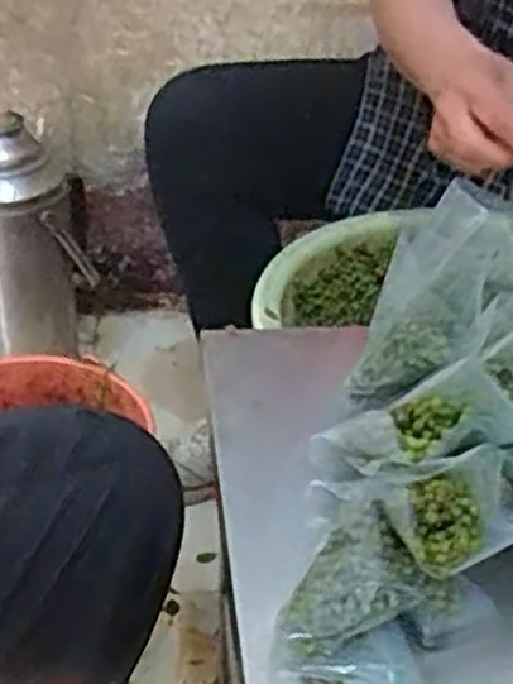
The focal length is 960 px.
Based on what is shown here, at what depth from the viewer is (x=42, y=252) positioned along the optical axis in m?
1.19

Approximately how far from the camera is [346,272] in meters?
0.96

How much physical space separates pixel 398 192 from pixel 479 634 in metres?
0.62

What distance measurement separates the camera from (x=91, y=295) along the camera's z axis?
56.52 inches

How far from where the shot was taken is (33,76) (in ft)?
4.29

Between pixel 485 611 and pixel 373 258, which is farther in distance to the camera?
pixel 373 258

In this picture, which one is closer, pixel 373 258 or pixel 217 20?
pixel 373 258

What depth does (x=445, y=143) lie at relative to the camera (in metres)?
0.79

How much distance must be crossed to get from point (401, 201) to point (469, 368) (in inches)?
21.62

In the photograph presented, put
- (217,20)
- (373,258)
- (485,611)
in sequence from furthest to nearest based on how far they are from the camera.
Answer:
(217,20), (373,258), (485,611)

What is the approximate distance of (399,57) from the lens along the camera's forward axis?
0.87 meters

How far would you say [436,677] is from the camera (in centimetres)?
46.1

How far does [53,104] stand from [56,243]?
0.23 metres

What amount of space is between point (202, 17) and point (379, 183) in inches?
15.21

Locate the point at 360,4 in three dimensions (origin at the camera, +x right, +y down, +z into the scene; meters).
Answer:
(0.122, -0.400, 1.231)

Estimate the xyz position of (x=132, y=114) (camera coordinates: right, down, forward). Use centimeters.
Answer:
(-16.7, -29.7, 130.8)

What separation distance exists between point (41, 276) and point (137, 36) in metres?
0.33

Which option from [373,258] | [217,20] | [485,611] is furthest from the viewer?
[217,20]

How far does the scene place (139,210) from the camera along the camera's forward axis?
137.0cm

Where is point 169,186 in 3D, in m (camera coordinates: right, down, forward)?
(-0.085, -0.147, 0.946)

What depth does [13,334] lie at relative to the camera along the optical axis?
121.3 cm

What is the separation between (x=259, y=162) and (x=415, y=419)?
51.8 cm
